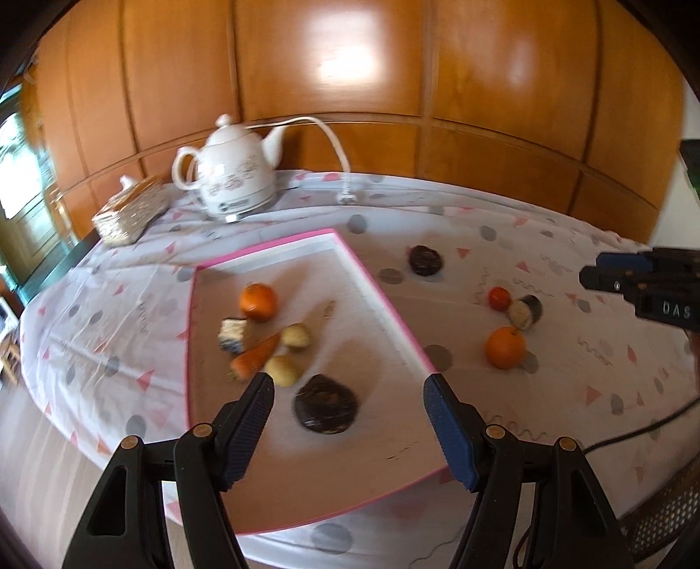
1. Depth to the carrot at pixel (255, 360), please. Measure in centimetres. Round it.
about 22 cm
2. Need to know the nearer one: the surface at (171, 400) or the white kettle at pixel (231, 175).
the surface at (171, 400)
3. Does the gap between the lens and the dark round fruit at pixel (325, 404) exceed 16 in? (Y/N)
N
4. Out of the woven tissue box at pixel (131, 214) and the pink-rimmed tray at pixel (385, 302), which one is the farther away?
the woven tissue box
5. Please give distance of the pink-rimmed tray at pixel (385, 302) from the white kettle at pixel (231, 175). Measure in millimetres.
about 349 mm
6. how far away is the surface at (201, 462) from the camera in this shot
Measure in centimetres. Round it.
about 6 cm
